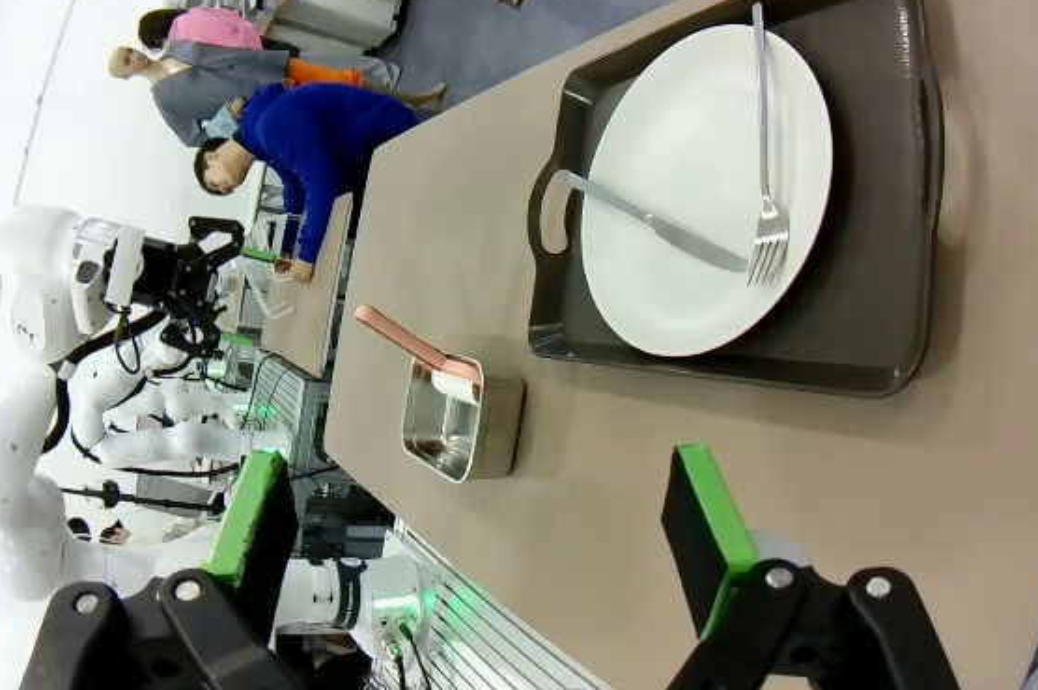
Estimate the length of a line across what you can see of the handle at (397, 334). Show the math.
Actual size ≈ 10.9 cm
Edge pixels: (357, 308), (444, 365)
Size in pixels = √((444 - 357)² + (365 - 308)²) = 104 px
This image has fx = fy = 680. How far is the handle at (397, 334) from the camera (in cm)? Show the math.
Depth = focal length · actual size / size in pixels = 680 · 10.9 / 104 = 71.3 cm
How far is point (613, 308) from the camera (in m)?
0.55
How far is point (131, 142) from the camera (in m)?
4.26
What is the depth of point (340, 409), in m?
1.19
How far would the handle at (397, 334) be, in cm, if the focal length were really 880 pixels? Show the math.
Depth = focal length · actual size / size in pixels = 880 · 10.9 / 104 = 92.2 cm
